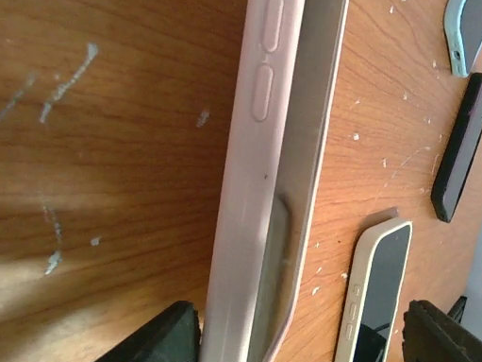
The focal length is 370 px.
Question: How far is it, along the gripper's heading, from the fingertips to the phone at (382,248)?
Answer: 122 millimetres.

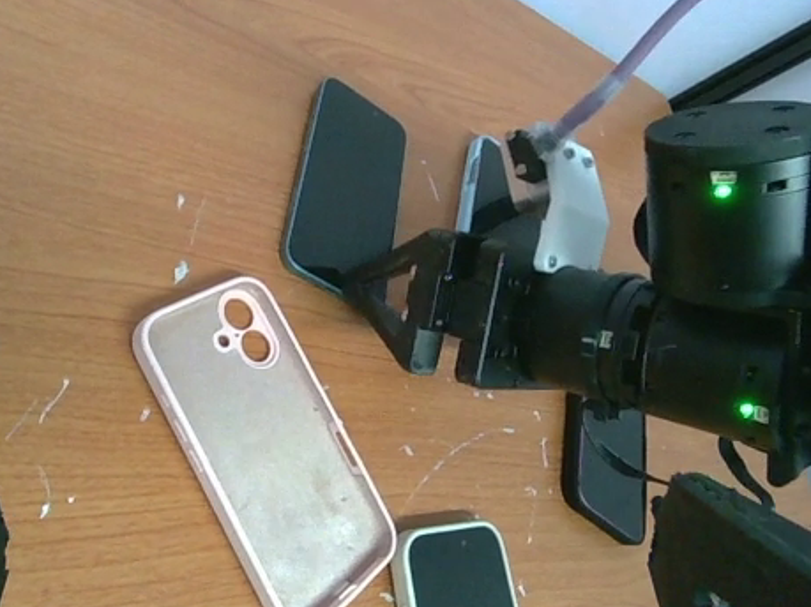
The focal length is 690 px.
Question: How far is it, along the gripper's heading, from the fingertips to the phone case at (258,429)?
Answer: 183 millimetres.

